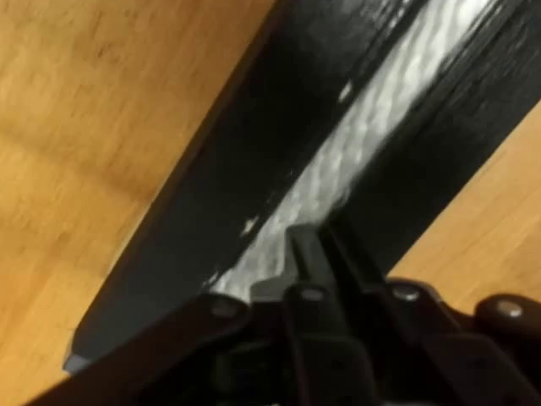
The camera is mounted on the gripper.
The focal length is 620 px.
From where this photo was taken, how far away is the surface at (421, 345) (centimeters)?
~10.8 centimeters
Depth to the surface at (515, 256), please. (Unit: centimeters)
~25.7 centimeters
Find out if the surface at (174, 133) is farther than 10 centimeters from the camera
yes
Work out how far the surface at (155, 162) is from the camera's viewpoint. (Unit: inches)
~8.6 inches
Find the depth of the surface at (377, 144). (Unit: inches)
~6.3 inches
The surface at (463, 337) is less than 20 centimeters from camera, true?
yes
